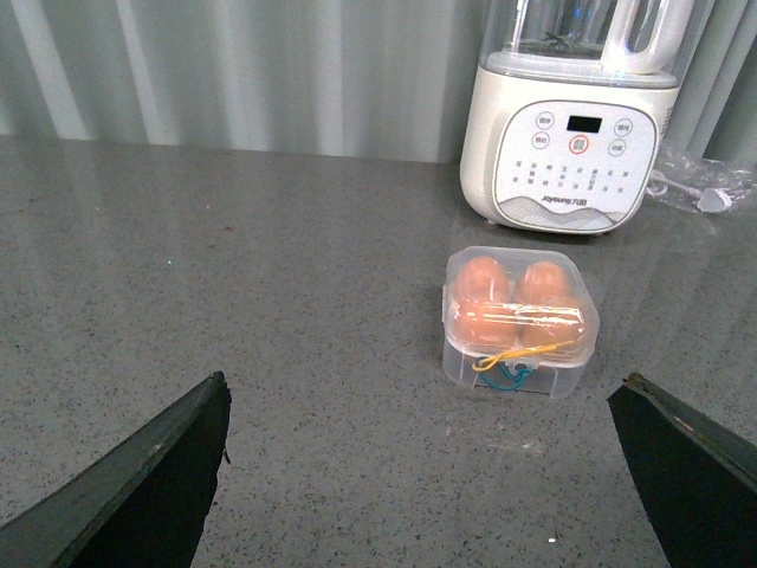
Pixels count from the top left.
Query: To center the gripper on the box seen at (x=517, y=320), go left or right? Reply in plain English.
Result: Relative to the end effector, the box seen at (x=517, y=320) falls on the right.
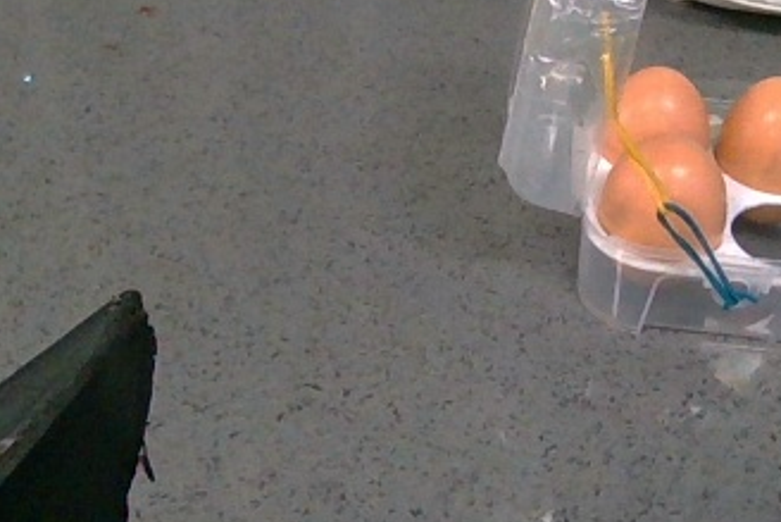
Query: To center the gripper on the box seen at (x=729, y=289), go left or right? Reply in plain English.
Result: Relative to the end effector, the box seen at (x=729, y=289) falls on the right.
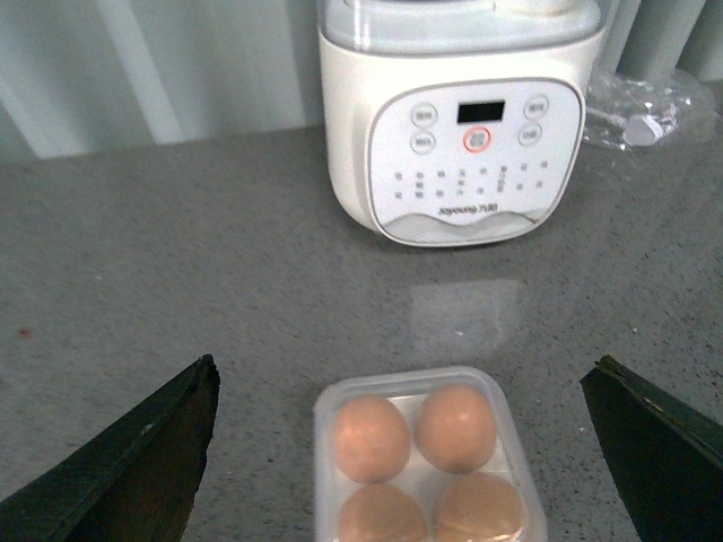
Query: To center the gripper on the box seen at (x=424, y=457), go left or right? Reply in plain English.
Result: Relative to the end effector, the box seen at (x=424, y=457) falls on the right.
